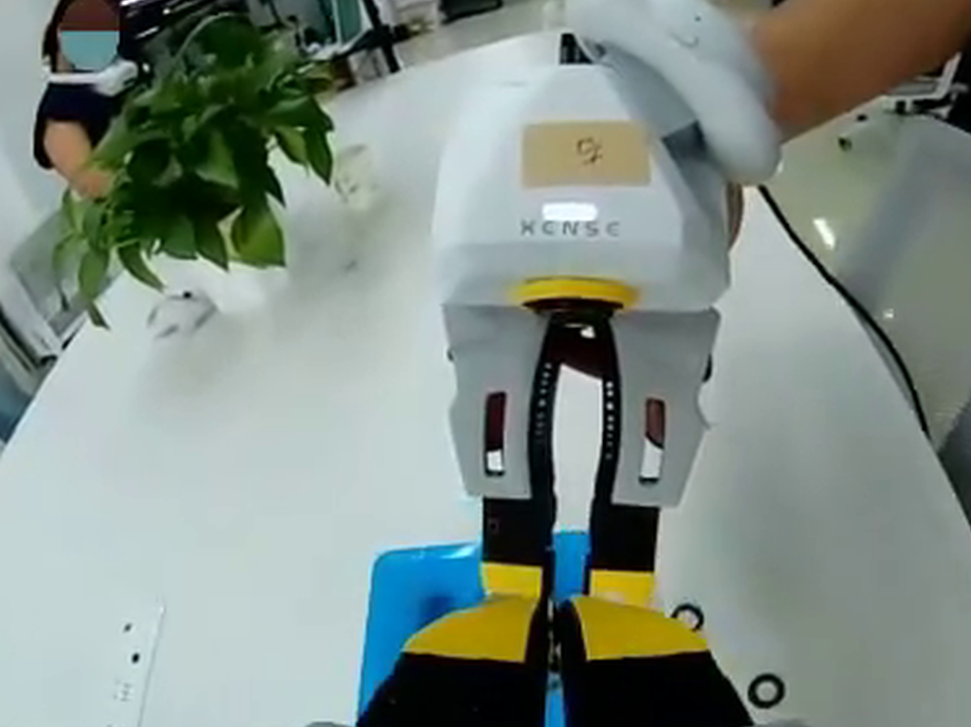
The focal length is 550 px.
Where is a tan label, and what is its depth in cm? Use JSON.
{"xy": [606, 154], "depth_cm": 10.2}
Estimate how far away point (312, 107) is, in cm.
49.3
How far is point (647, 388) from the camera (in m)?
0.16
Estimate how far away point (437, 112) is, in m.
1.03
